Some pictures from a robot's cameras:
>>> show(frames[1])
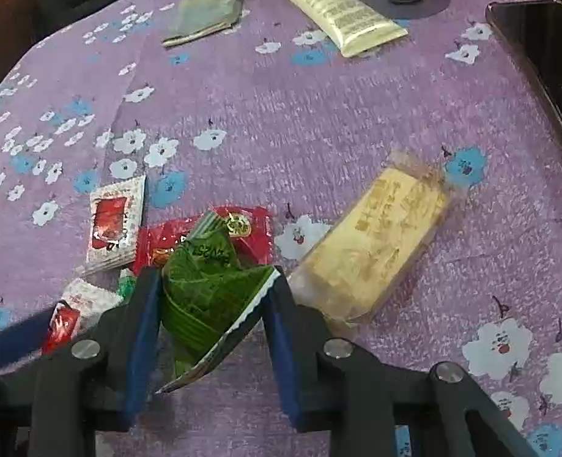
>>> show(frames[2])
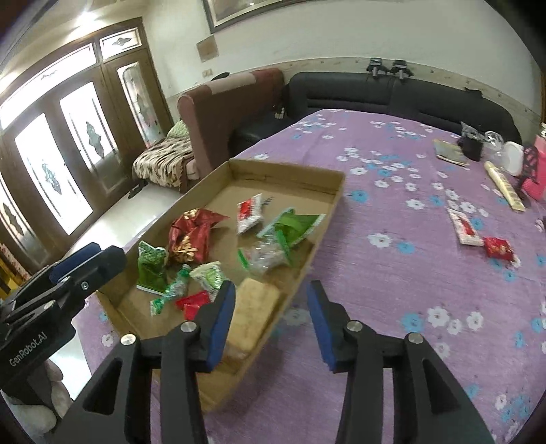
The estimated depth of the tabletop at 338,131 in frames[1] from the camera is 20.0 cm.
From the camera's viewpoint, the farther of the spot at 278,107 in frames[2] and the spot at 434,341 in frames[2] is the spot at 278,107 in frames[2].
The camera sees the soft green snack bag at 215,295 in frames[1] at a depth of 11.4 cm.
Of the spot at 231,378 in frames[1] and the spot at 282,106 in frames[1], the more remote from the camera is the spot at 282,106 in frames[1].
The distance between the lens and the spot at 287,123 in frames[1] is 21.5 cm.
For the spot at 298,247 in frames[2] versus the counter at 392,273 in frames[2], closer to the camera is the counter at 392,273 in frames[2].
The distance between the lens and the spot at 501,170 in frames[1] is 15.6 cm.
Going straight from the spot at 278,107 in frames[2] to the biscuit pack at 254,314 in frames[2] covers 168.8 cm.
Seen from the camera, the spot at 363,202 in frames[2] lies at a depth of 26.6 cm.
